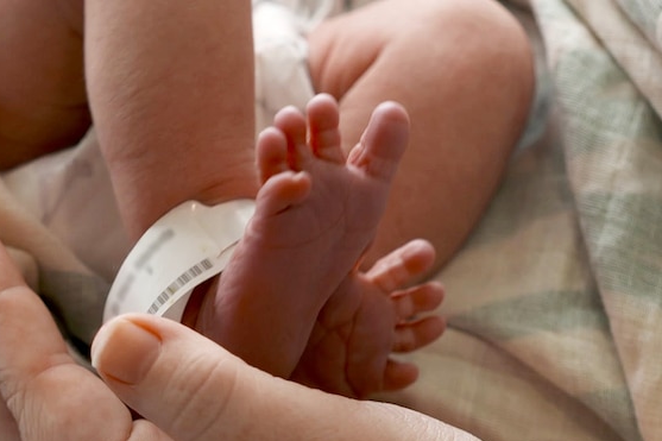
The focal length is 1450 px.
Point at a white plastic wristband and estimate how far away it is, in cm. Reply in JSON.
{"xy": [177, 258], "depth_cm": 35.4}
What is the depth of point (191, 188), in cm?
36.1
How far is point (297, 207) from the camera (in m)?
0.33
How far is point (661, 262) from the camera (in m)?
0.40
